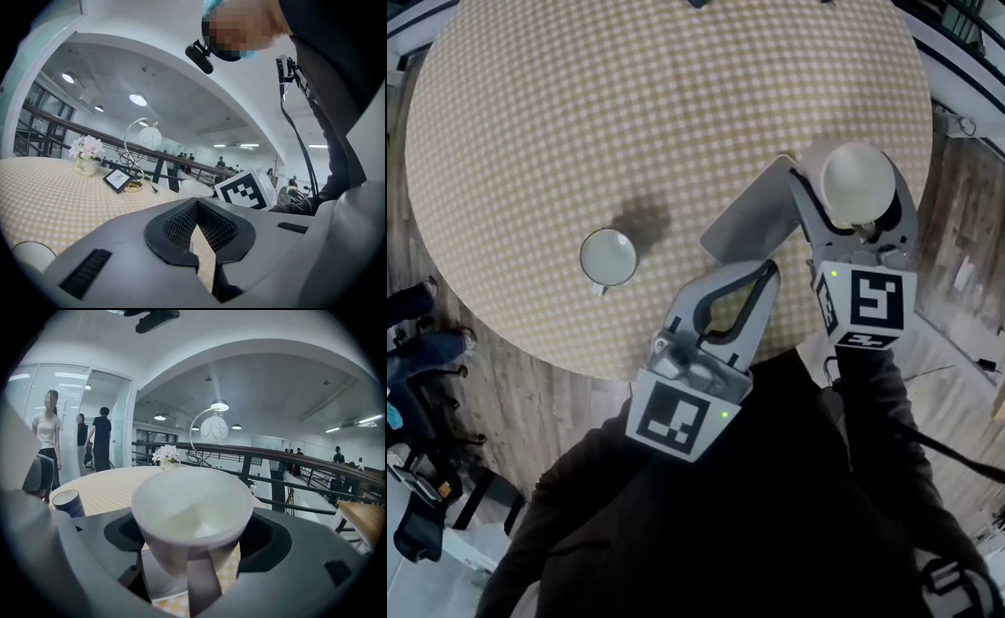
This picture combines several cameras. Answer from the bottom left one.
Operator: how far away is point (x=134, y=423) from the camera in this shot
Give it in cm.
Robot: 361.5
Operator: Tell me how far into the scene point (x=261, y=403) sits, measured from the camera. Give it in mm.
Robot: 2575
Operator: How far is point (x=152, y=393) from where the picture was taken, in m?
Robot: 2.814
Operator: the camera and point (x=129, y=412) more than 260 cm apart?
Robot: no
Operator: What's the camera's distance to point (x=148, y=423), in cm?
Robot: 397.1
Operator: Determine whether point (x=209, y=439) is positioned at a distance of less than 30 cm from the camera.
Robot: no
